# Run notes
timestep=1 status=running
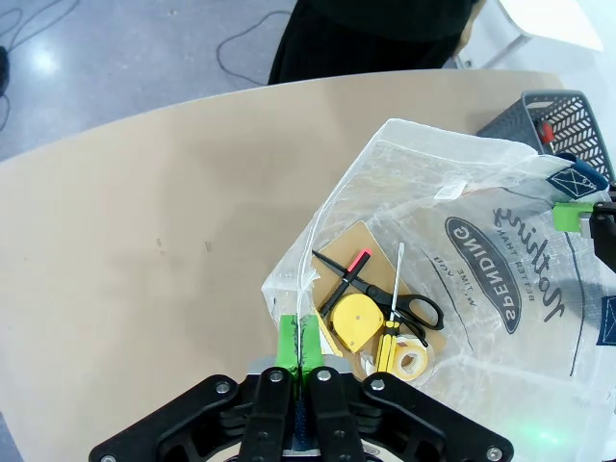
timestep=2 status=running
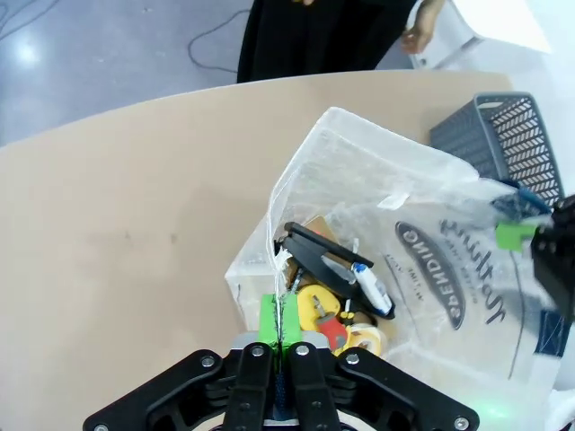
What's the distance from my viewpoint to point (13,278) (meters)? 0.316 m
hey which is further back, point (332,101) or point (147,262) point (332,101)
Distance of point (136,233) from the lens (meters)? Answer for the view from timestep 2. 0.377 m
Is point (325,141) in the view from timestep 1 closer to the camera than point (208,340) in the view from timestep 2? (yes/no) no
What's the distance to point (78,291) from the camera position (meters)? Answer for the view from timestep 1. 0.356 m
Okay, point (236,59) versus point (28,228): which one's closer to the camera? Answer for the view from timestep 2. point (28,228)
